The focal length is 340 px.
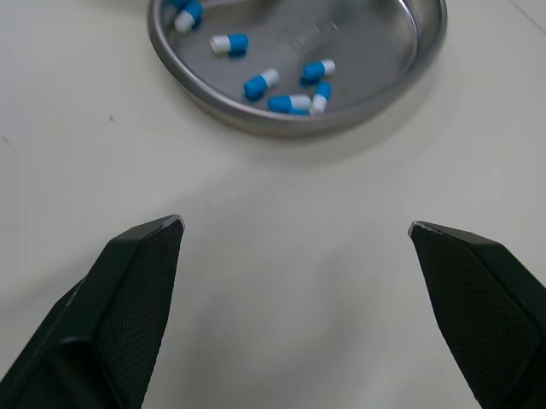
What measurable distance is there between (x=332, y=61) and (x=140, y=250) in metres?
0.16

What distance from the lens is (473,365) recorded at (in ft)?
0.23

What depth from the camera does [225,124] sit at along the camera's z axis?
160mm

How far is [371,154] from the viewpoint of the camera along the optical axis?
17.0 cm

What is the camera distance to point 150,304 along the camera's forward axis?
0.241 ft

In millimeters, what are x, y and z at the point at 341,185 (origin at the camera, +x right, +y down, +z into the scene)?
(33, -10, 160)

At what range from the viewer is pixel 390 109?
7.24 inches

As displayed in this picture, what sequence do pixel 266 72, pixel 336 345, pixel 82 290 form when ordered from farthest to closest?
pixel 266 72 → pixel 336 345 → pixel 82 290

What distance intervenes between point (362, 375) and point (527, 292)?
75 millimetres

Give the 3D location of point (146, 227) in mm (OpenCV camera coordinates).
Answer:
(-32, 5, 85)

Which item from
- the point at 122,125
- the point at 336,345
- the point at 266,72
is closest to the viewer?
the point at 336,345

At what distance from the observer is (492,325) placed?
0.07 metres

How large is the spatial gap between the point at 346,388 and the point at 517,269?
0.08 m

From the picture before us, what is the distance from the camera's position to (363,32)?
0.659 ft

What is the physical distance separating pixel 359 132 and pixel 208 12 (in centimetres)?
10.5

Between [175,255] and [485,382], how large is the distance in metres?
0.08

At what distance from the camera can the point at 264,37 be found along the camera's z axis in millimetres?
184

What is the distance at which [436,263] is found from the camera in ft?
0.29

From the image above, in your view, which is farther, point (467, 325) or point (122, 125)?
point (122, 125)

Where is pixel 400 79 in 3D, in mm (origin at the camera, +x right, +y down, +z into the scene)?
(63, -63, 163)

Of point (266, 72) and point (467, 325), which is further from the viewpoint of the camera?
point (266, 72)

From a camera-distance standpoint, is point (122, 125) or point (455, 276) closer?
point (455, 276)

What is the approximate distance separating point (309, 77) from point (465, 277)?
13.4 centimetres
